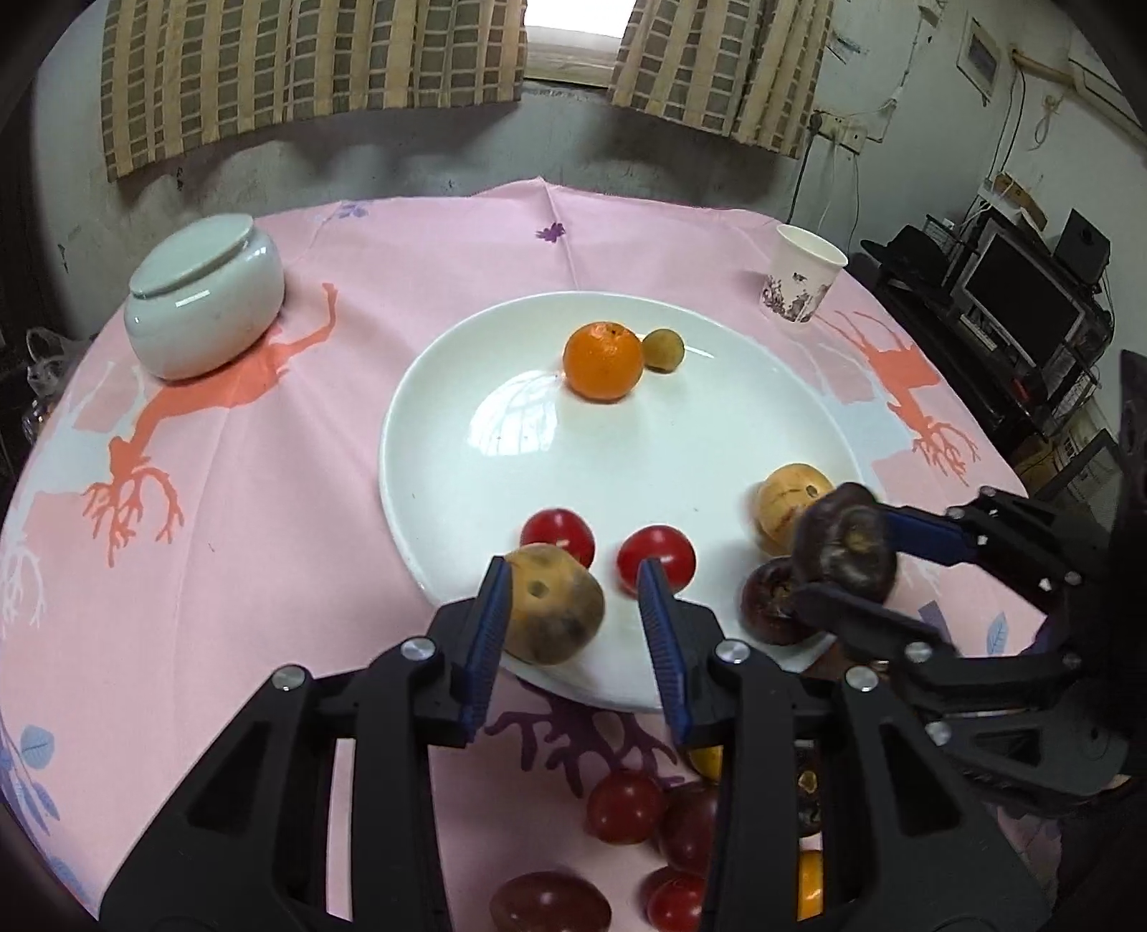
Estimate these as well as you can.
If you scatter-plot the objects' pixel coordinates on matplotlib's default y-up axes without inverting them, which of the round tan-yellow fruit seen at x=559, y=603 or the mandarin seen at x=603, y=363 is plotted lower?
the mandarin
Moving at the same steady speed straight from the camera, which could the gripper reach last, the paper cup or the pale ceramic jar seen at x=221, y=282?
the paper cup
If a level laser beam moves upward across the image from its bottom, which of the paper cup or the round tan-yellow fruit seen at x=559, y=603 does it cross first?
the round tan-yellow fruit
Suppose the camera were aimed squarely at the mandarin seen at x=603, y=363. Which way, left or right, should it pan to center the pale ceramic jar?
left
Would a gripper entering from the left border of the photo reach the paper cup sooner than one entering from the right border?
no
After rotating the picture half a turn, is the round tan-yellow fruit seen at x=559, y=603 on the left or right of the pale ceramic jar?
left
